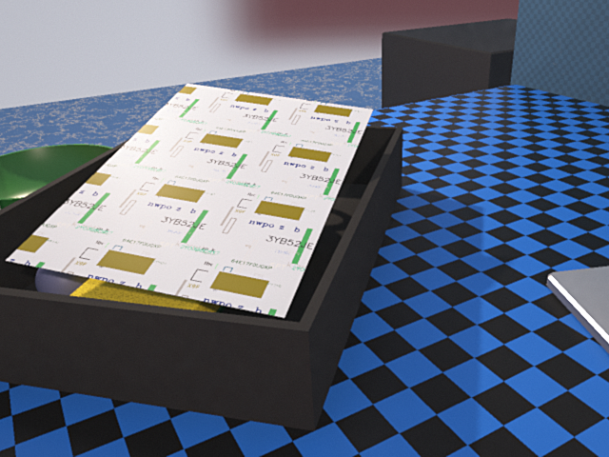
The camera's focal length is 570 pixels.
(1) which of the spot at pixel column 263, row 275 and the spot at pixel column 195, row 123 does the camera see from farther away
Solution: the spot at pixel column 195, row 123
(2) Which has the lower depth value, the spot at pixel column 388, row 106 or the spot at pixel column 18, row 395?
Solution: the spot at pixel column 18, row 395
(3) More than 20 cm between the camera and the spot at pixel column 359, row 313? Return a boolean.
Solution: true
(4) For this image, determine the depth of the spot at pixel column 265, row 366. [cm]
Solution: 34.1 cm
(5) Tell me the distance between the spot at pixel column 388, row 106 and the spot at pixel column 263, row 275. [cm]
Solution: 140.6 cm
(6) The spot at pixel column 7, row 416 is how far from the camera (cm)?
Solution: 38.4 cm
